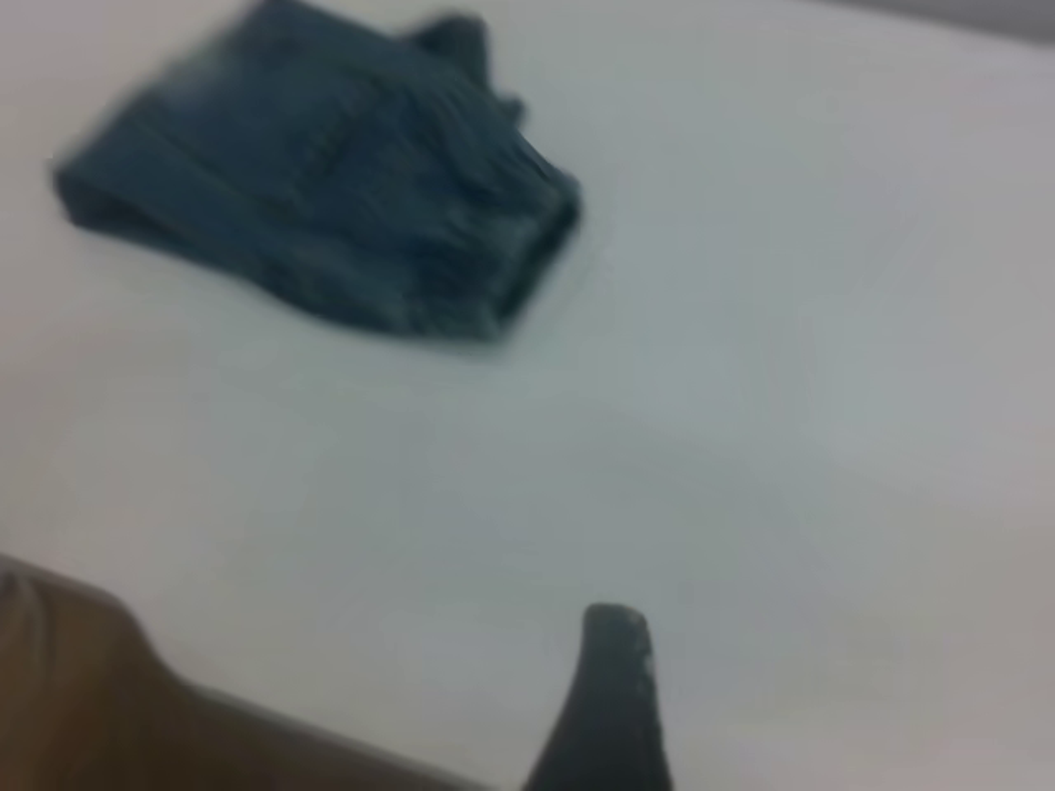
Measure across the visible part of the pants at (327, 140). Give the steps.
Actual span: about 26.9 cm
Edges: (160, 77), (568, 233)
Span in pixels = sqrt((568 - 160)^2 + (233 - 77)^2) = 437 px
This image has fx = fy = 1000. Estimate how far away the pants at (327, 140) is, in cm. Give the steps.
Distance = focal length * actual span / span in pixels = 1000 * 26.9 / 437 = 61.6 cm
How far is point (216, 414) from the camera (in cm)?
51.7
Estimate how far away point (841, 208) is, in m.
0.612
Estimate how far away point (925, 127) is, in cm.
65.6
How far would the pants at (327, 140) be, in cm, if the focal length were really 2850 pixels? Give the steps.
Distance = focal length * actual span / span in pixels = 2850 * 26.9 / 437 = 175.4 cm
